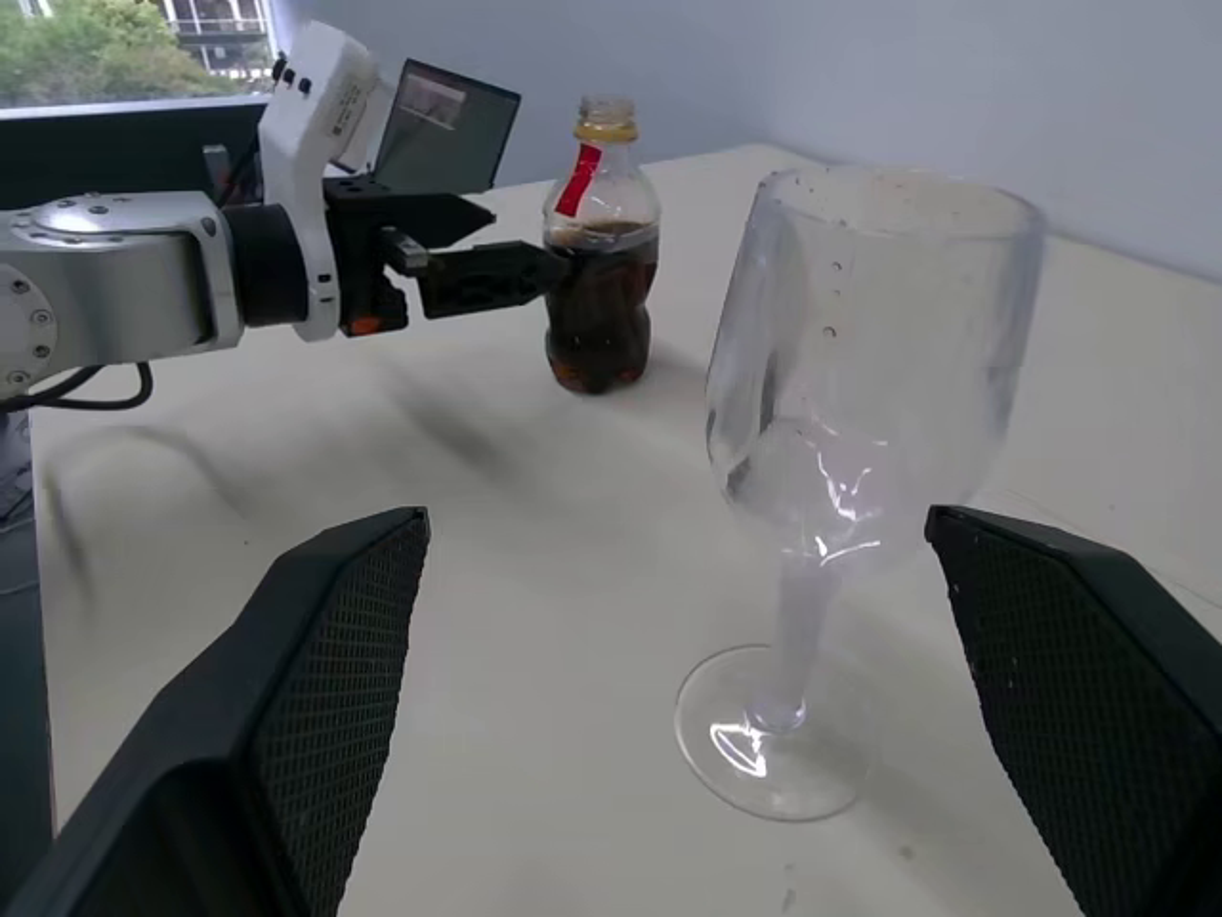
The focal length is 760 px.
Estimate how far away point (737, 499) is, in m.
0.186
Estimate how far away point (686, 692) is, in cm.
26.9
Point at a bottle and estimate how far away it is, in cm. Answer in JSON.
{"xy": [600, 211], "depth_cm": 38.2}
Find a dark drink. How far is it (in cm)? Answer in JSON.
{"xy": [596, 306], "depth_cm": 39.8}
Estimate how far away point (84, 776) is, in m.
0.241
